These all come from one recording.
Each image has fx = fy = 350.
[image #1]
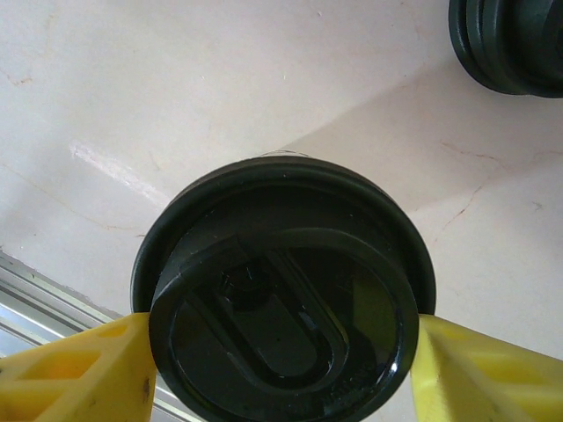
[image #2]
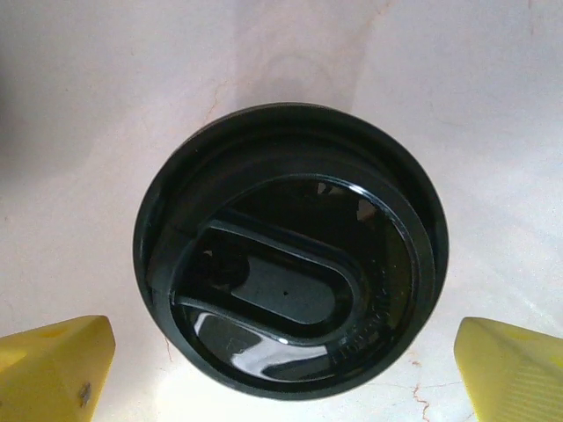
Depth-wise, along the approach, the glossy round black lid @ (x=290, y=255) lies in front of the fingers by 0.4 inches.
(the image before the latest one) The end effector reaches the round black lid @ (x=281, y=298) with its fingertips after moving 0.0 inches to the left, 0.5 inches up and 0.0 inches forward.
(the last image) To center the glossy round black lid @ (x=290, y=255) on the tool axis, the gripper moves 0.1 inches to the right and 0.8 inches up.
